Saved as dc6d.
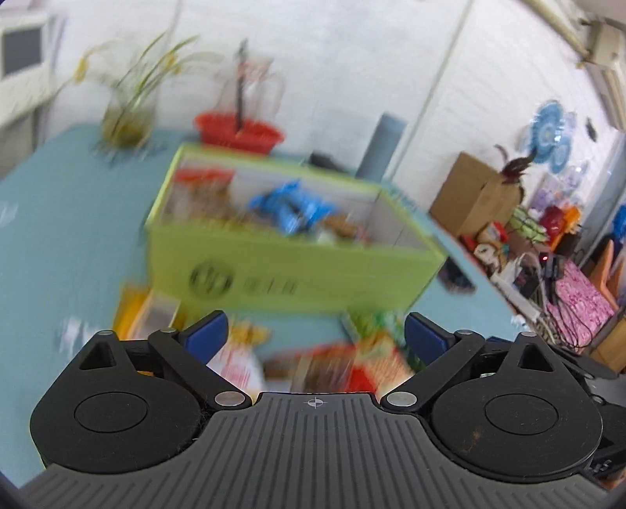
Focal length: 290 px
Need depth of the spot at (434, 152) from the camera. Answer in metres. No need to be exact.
0.83 meters.
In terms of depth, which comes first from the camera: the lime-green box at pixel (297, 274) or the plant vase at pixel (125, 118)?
The lime-green box.
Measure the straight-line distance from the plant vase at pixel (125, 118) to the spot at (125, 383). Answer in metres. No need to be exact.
0.54 meters.
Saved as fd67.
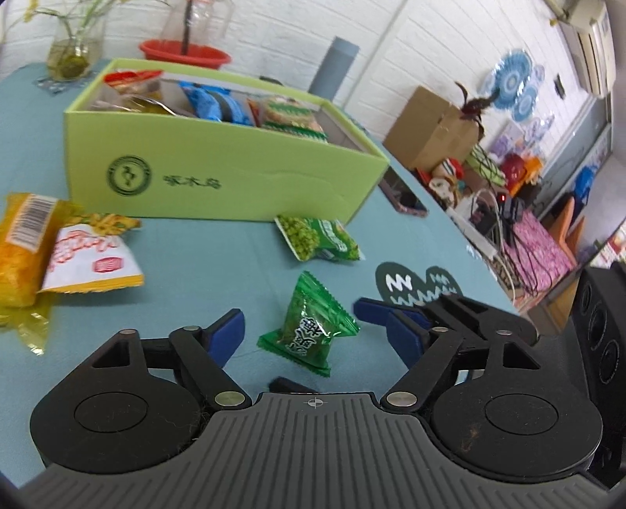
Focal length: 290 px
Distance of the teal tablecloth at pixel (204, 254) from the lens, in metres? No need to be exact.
0.22 meters.
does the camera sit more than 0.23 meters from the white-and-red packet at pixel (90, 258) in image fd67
No.
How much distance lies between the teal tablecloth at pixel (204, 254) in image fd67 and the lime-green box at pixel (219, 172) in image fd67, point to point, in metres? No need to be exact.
0.06 meters.
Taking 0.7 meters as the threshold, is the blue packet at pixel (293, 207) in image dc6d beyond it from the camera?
No.
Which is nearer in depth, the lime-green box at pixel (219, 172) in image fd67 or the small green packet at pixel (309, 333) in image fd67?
The small green packet.
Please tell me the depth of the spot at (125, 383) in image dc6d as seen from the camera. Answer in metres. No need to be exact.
0.06 meters.
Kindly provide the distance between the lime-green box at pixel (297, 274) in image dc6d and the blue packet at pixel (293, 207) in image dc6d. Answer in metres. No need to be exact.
0.09 meters.
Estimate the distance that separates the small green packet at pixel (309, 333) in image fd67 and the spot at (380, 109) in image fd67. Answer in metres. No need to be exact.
0.84 meters.
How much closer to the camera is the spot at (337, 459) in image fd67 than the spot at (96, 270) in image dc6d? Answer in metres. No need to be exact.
0.18 meters.
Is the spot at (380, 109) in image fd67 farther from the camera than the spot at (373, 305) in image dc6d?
Yes.
